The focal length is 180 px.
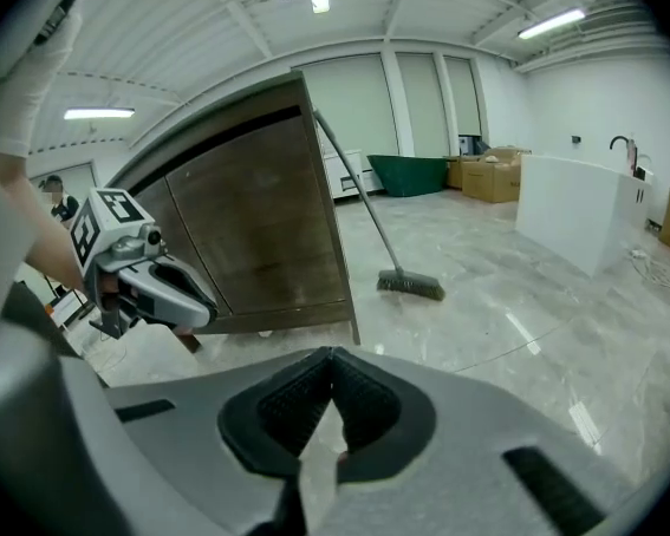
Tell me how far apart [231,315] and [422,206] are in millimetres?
2188

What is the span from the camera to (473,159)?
202.7cm

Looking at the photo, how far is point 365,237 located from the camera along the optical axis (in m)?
1.42

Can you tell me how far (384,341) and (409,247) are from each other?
0.76 m

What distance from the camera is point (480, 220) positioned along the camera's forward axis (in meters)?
1.31

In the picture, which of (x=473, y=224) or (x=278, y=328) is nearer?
(x=278, y=328)

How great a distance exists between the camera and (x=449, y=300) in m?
0.68

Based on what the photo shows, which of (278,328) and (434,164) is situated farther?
(434,164)

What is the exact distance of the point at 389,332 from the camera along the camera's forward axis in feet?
2.05

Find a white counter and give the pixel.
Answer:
(576, 217)

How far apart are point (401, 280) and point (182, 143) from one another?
2.748 ft

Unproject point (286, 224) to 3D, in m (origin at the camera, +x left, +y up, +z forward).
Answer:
(0.109, 0.097, 0.388)

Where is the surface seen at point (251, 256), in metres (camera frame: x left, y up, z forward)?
(0.212, 0.027, 0.427)

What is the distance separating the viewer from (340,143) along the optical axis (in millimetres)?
2738

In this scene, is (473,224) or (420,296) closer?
(420,296)

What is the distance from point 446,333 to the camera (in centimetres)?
56.0

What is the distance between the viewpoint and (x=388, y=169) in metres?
2.33

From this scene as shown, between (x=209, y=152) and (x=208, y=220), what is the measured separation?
159 millimetres
